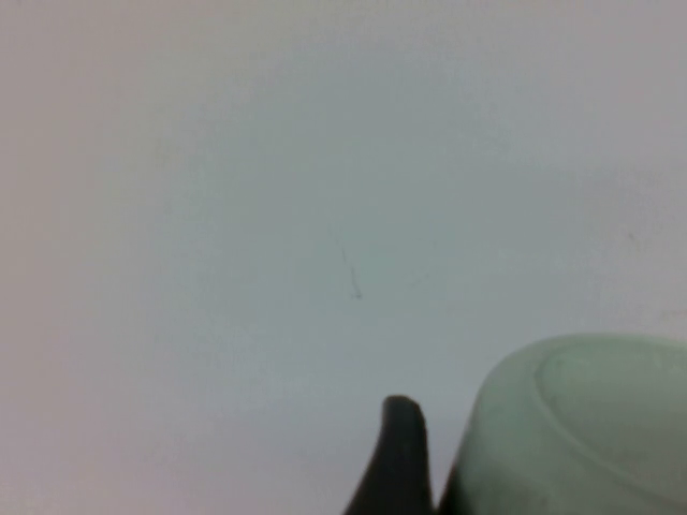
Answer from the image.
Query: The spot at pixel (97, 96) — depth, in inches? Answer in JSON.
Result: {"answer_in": 10.6}
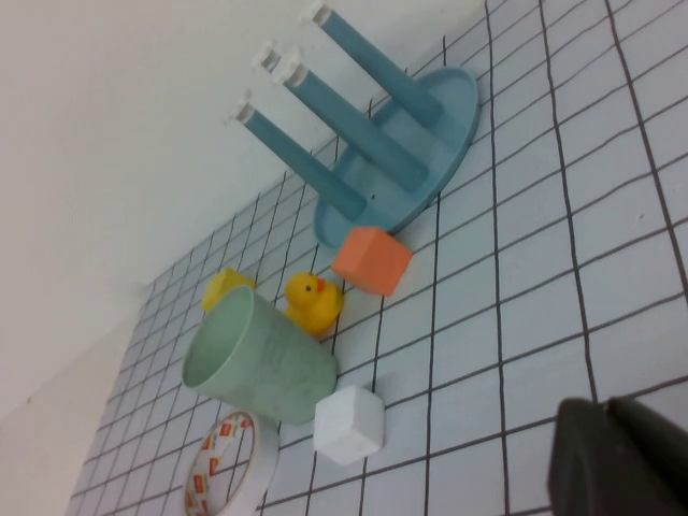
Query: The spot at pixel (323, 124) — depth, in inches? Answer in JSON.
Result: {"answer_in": 27.8}
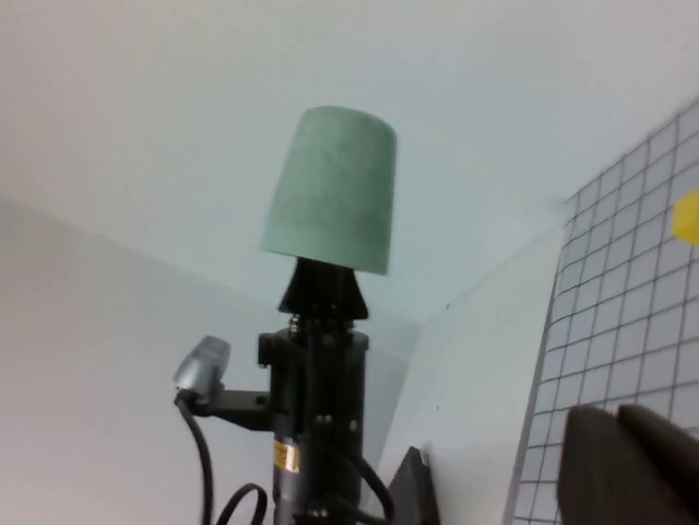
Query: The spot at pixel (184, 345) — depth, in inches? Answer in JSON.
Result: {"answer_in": 54.5}
